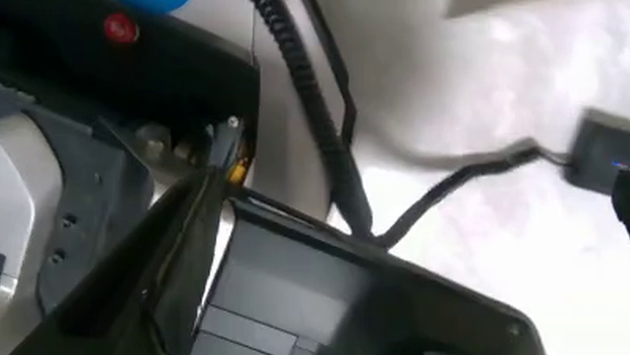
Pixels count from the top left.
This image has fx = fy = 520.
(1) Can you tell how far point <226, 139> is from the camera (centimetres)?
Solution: Roughly 50.0 centimetres.
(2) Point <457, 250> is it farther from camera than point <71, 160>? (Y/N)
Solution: Y
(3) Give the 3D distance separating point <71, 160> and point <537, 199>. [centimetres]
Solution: Straight line: 63.6 centimetres.
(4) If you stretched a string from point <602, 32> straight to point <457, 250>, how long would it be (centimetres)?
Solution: It comes to 38.0 centimetres.
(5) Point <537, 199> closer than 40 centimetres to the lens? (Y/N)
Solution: N
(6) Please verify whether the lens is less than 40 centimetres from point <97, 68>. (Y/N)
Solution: N
